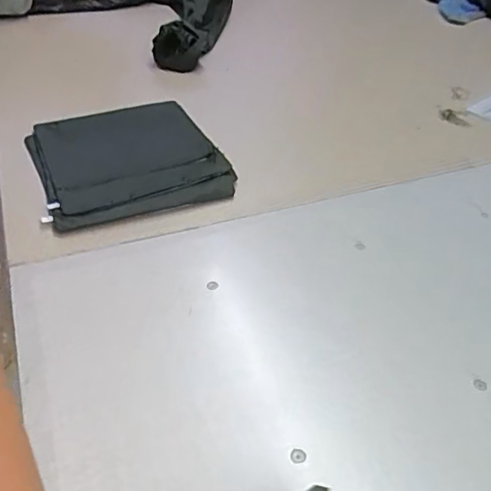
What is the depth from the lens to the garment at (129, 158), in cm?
88.1
